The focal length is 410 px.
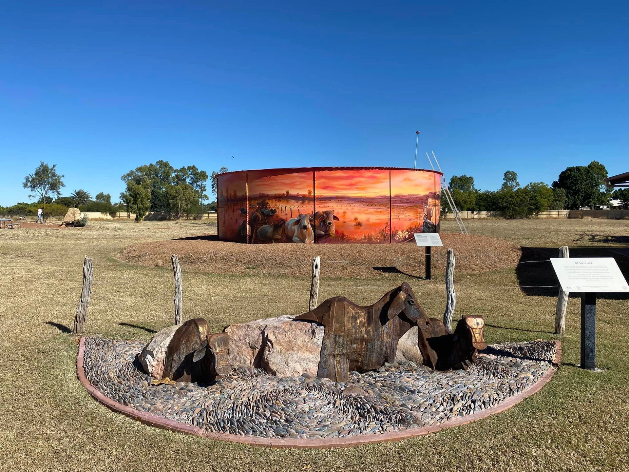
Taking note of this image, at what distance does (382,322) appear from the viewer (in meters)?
5.61

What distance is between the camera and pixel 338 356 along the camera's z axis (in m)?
5.46

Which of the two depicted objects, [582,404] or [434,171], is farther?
[434,171]

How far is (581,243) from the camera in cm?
2203

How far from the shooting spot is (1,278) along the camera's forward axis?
46.8 ft

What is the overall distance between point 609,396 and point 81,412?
642cm

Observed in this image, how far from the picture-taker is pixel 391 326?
5.70 metres

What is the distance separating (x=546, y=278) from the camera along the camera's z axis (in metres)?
13.9

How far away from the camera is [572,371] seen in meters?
5.88

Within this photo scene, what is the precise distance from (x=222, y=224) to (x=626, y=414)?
66.5 ft

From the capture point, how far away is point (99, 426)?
4.47 metres

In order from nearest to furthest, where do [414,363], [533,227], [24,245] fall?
[414,363] < [24,245] < [533,227]

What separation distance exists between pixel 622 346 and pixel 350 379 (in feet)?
16.4

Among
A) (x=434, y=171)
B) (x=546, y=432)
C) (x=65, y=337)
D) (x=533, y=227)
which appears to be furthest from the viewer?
(x=533, y=227)

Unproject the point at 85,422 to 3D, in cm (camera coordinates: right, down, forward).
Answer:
(-257, 208, 459)

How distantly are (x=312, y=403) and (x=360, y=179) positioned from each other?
51.0 ft

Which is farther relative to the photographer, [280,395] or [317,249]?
[317,249]

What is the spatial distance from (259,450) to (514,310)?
8.02m

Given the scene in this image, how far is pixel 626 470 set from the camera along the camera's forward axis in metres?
3.63

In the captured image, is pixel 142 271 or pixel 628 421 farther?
pixel 142 271

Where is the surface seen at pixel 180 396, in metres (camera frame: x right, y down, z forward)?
(-1.68, 2.01, 5.13)

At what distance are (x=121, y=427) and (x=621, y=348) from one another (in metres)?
7.64

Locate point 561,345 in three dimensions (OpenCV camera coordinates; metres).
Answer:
(4.28, 1.90, 7.08)
